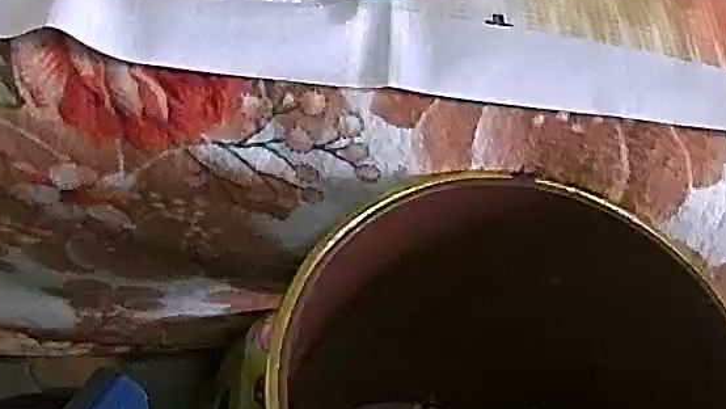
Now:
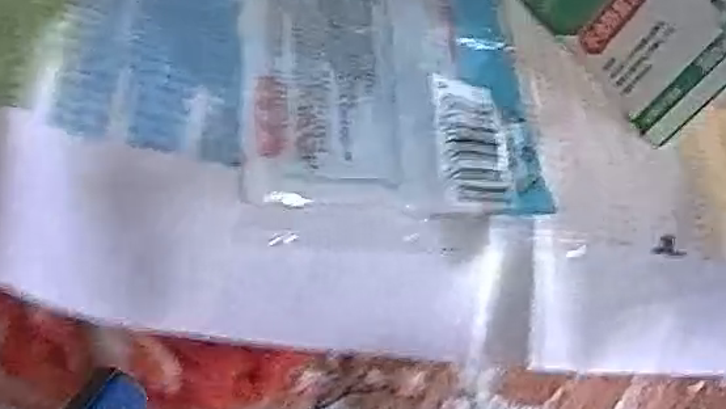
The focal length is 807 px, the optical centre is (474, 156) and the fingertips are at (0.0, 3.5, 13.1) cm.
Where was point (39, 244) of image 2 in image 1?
[85, 17]
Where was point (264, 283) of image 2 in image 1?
[213, 34]
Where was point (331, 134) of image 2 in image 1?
out of view
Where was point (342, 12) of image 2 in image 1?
out of view
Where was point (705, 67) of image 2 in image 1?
out of view
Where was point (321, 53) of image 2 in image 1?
out of view
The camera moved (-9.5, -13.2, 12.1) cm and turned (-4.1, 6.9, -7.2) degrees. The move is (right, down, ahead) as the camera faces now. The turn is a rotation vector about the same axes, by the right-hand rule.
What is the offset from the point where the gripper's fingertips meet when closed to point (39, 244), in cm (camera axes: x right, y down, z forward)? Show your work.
In image 1: (85, 17)
Lens distortion: too large to triangulate
Depth ≈ 18.4 cm
Right of the camera ≈ -11.1 cm
Down from the camera ≈ 2.3 cm
From the fingertips = (right, down, depth) - fingertips = (-11.1, 2.3, 18.4) - (0.0, 3.5, 13.1) = (-11.1, -1.2, 5.3) cm
Is that point where the fingertips would close? no
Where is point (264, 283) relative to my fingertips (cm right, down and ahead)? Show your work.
In image 1: (213, 34)
Lens distortion: small
Corrected for the turn = (213, 34) rotated by (4.1, -6.9, 7.2) degrees = (119, -73)
Parallax in y = -73 - 283 = -356 px
Pixels from centre = -73 - 156 = -229 px
Depth = (focal length · move down - pixels from centre · move ahead) / parallax = (807 · (-13.2) - (-229) · 12.1) / (-356) = (-10652.4 - (-2770.9)) / (-356) = -7881.5 / (-356) = 22.1 cm
Right of the camera ≈ -5.9 cm
Down from the camera ≈ 3.6 cm
From the fingertips = (right, down, depth) - fingertips = (-5.9, 3.6, 22.1) - (0.0, 3.5, 13.1) = (-5.9, 0.1, 9.0) cm
Is that point where the fingertips would close? no
